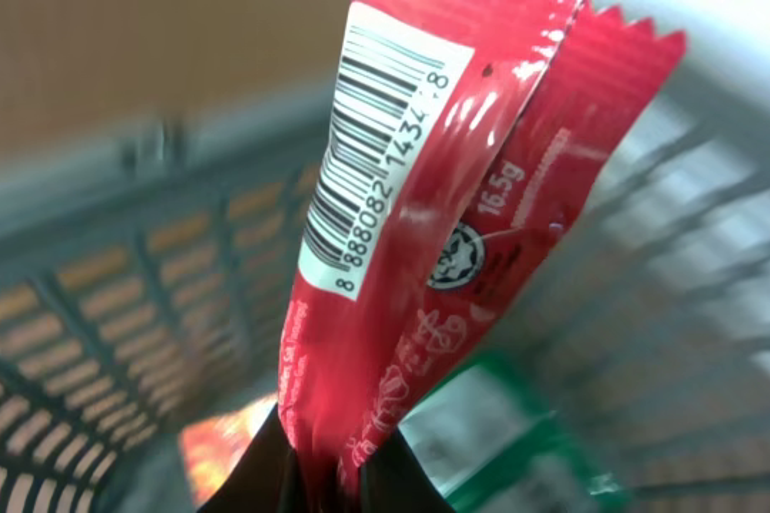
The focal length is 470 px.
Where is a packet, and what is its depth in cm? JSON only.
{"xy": [613, 64], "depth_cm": 5.2}
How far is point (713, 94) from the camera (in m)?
0.230
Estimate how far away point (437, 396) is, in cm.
37.1
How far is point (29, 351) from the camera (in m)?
0.203
